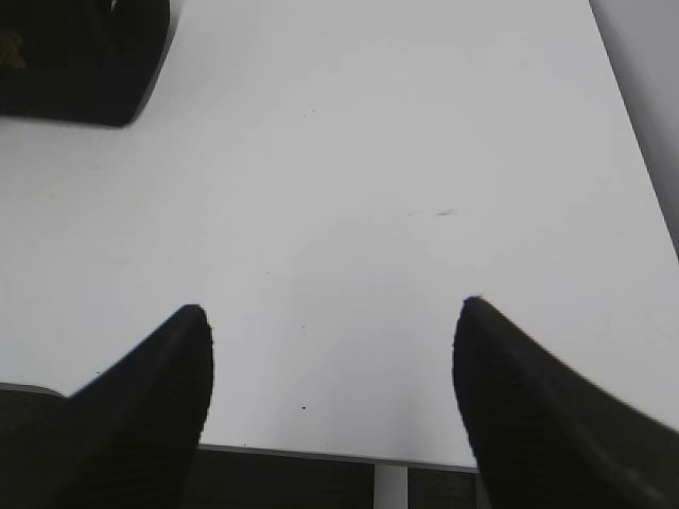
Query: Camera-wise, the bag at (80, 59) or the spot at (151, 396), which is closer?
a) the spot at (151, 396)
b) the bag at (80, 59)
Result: a
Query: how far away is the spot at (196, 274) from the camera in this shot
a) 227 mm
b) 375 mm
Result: b
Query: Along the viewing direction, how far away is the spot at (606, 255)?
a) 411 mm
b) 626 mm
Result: a
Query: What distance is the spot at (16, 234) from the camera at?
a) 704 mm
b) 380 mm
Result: b
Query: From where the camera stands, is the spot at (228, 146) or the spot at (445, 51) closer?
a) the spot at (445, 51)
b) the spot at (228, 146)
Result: b
